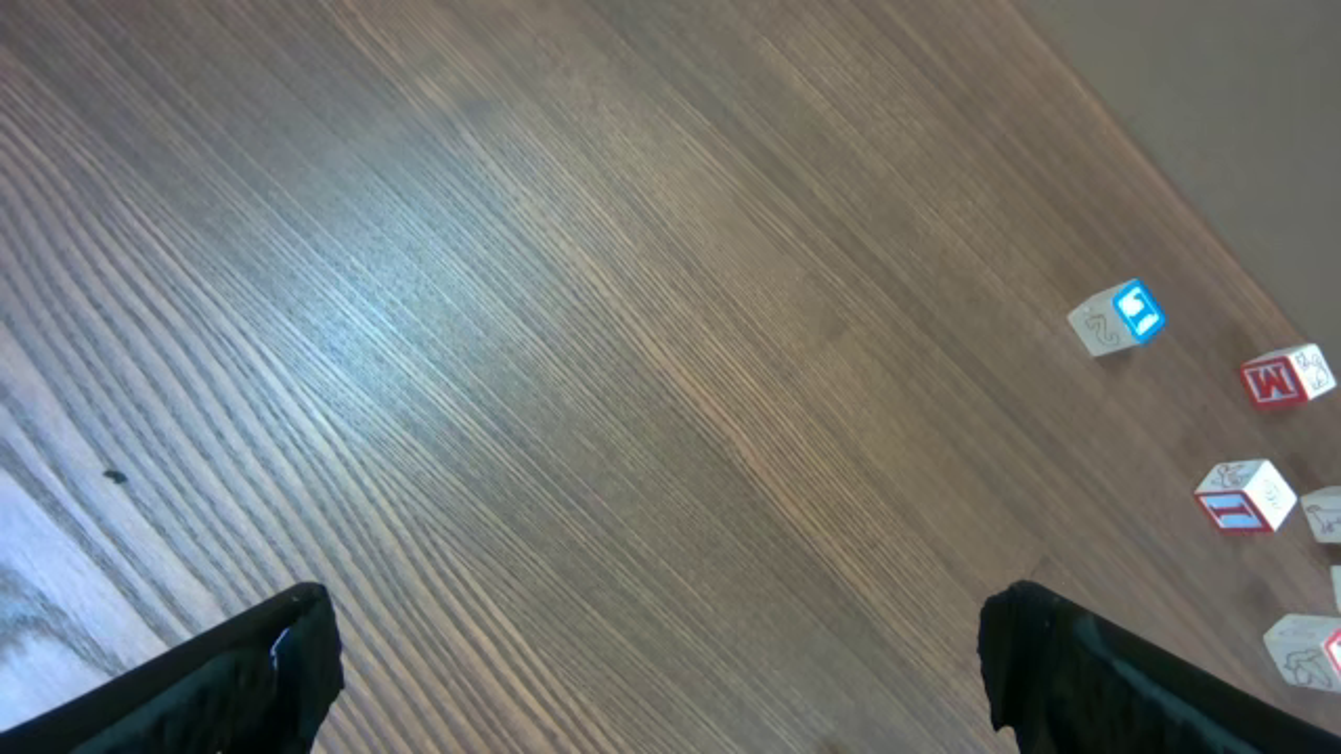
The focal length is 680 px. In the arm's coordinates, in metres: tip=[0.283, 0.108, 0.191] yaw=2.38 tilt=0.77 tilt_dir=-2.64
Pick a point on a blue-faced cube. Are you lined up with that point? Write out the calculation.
Blue-faced cube: pixel (1119, 317)
Where the gripper would land, going straight down: (532, 581)
Error right in the picture ≈ 0.315 m
Error up in the picture ≈ 0.145 m
Picture right, in the arm's axes = (cos(yaw), sin(yaw)) = (cos(2.38), sin(2.38)) = (-0.724, 0.690)
Picture up, in the arm's axes = (-sin(yaw), cos(yaw)) = (-0.690, -0.724)
Move = error right × picture right + error up × picture up = 0.315 × (-0.724, 0.690) + 0.145 × (-0.690, -0.724) = (-0.328, 0.112) m
Goal = tip + move = (0.283, 0.108) + (-0.328, 0.112) = (-0.045, 0.220) m
Length of the move = √((-0.328)² + 0.112²) = 0.347 m
Lined up (within 0.02 m)? 0.347 ≥ 0.02, so no
